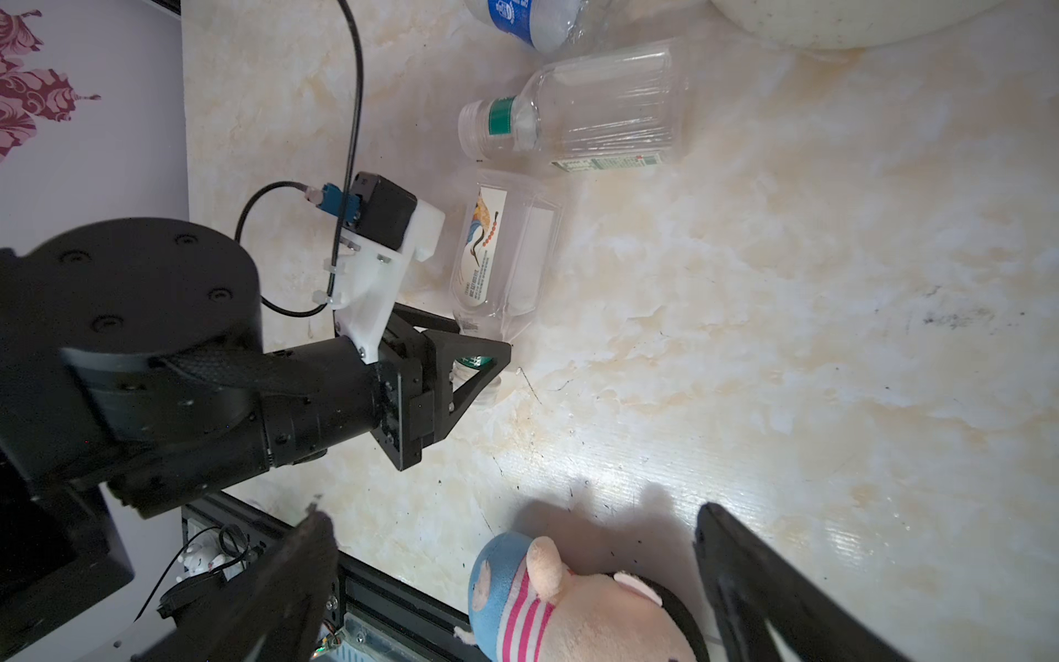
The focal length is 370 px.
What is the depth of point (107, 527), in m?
0.143
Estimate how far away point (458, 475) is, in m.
0.362
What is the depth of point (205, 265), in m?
0.134
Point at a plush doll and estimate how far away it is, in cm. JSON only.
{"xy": [546, 614], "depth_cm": 25.6}
